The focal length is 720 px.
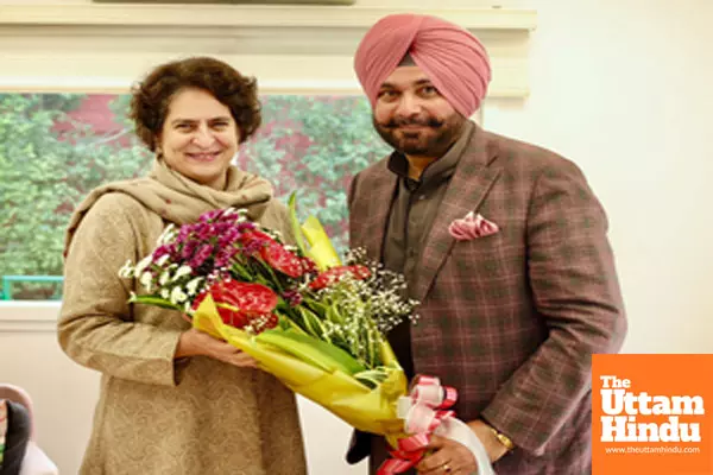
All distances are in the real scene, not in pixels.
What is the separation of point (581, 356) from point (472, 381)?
0.24 m

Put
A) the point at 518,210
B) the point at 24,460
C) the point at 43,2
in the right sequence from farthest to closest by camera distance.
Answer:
1. the point at 43,2
2. the point at 24,460
3. the point at 518,210

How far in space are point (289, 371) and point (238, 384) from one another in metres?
0.35

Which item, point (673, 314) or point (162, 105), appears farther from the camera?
point (673, 314)

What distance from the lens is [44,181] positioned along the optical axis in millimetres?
3115

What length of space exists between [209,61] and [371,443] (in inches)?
40.9

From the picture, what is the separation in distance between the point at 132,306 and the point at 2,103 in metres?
1.88

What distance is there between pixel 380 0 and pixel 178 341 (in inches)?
69.7

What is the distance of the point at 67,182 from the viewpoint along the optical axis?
3115mm

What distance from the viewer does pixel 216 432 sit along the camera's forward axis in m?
1.64

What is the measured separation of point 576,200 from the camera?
59.6 inches

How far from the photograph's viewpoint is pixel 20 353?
9.52ft

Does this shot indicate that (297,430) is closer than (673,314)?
Yes

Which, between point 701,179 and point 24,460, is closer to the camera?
point 24,460

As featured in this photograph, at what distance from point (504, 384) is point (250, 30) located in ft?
5.94

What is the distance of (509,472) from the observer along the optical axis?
5.22 feet

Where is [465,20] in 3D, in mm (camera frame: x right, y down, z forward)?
(409, -815, 2713)

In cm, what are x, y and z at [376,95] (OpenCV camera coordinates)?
(4, -32, 164)

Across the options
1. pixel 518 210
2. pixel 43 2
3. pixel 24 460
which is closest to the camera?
pixel 518 210

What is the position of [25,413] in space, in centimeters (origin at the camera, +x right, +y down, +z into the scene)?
(-93, 50, 204)

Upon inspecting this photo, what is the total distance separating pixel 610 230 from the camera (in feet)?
9.38

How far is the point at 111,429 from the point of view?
5.36 feet

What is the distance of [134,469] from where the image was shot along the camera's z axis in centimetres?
161
